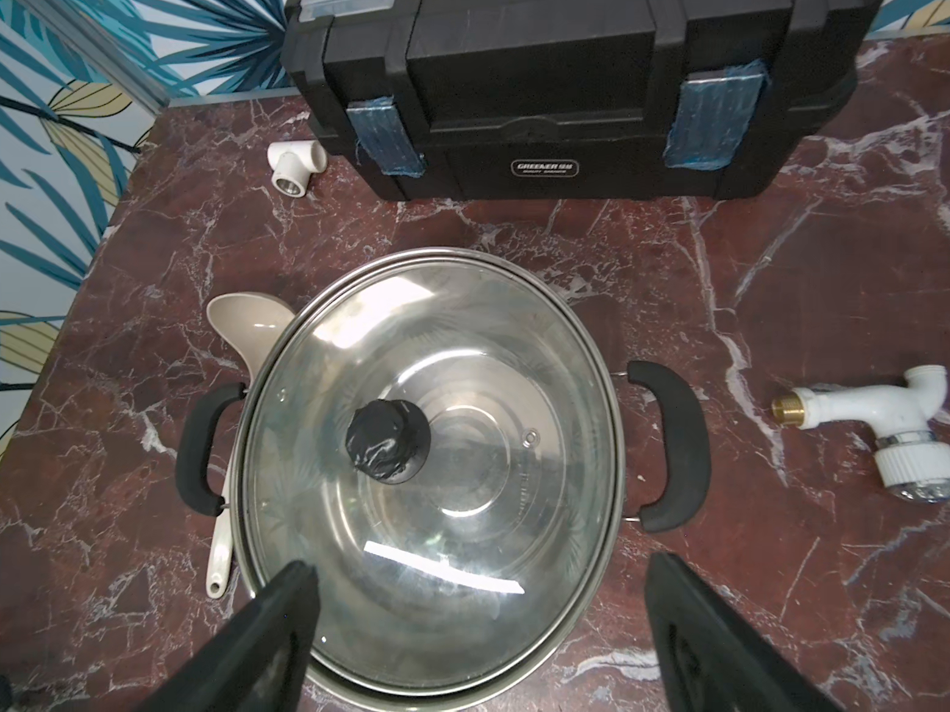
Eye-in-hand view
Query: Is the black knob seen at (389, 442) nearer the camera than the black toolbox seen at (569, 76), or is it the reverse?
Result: black knob
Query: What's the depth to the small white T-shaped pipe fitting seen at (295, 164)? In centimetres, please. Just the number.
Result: 48.8
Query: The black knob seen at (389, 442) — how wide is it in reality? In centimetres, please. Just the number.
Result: 4.6
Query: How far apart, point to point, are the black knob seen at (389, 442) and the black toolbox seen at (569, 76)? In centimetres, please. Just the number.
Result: 25.4
